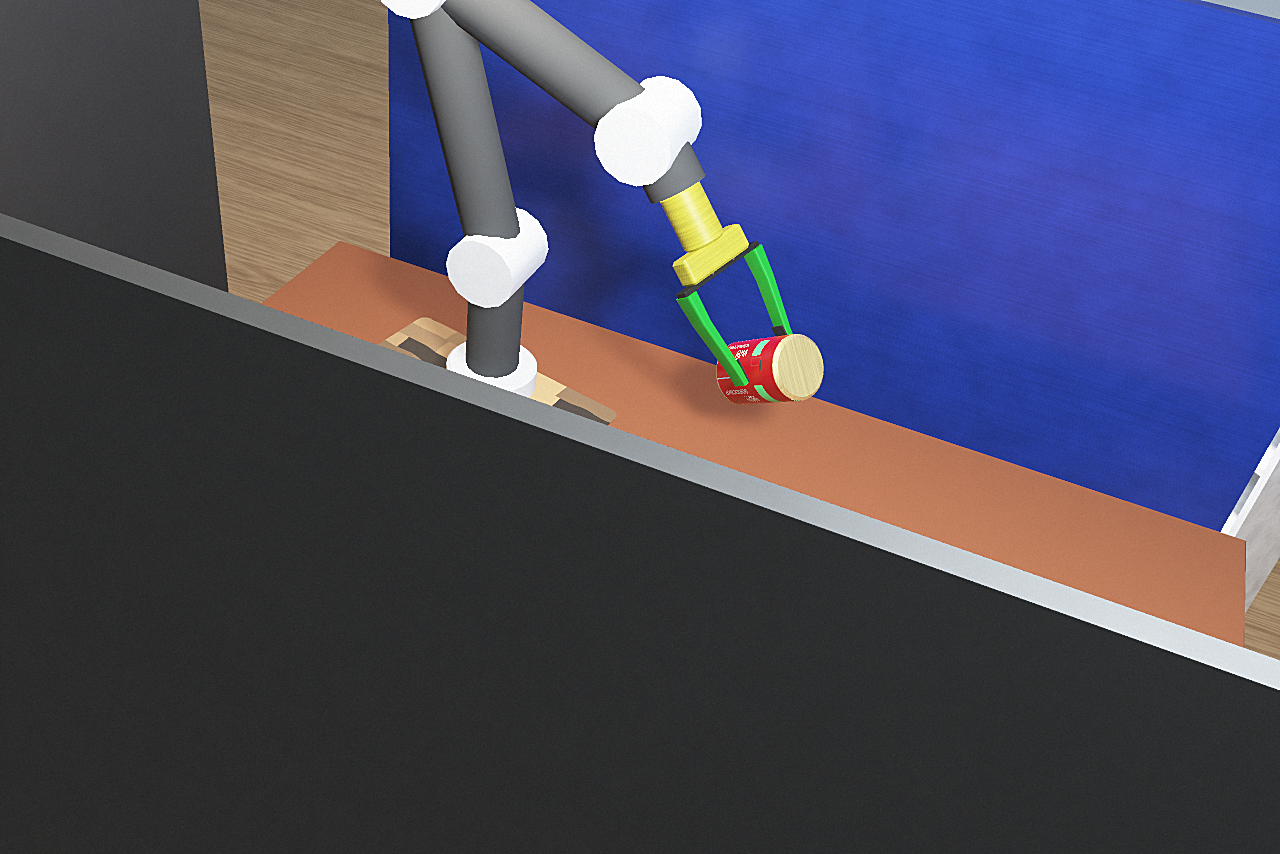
The can seen at x=774, y=370 is at a depth of 1.37 m.
Weighing the point at x=1020, y=541 against the point at x=1279, y=553 for camera distance, the nearer is the point at x=1020, y=541.
From the viewpoint of this photo, the point at x=267, y=709 is 0.93 m away.
The range from the camera to the point at x=520, y=369 is 1.58 m.
In the real scene, the point at x=736, y=357 and the can seen at x=774, y=370 are separated by 0.07 m, point to point.
Between the point at x=1020, y=541 and the point at x=1279, y=553, the distance is 1.21 m.
The distance from the camera to the point at x=239, y=33 comes out to 4.50 m.
The depth of the point at x=736, y=357 is 1.43 m.
